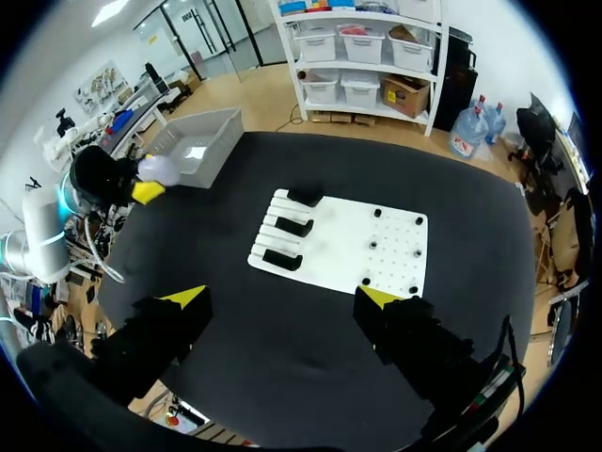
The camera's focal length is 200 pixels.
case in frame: true
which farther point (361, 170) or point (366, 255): point (361, 170)
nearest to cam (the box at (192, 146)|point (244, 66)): box at (192, 146)
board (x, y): (356, 259)
